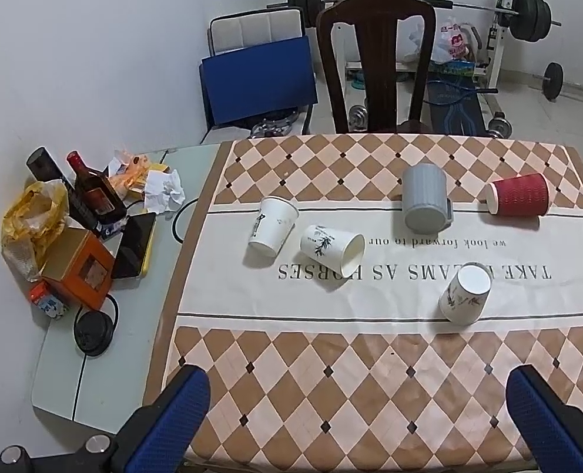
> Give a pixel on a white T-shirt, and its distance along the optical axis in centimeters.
White T-shirt not found
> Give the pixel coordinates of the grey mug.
column 425, row 197
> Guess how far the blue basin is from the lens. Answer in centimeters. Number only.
Not in view
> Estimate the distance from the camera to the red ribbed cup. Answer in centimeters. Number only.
55.9
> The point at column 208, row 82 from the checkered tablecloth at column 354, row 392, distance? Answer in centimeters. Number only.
131.7
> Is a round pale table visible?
No
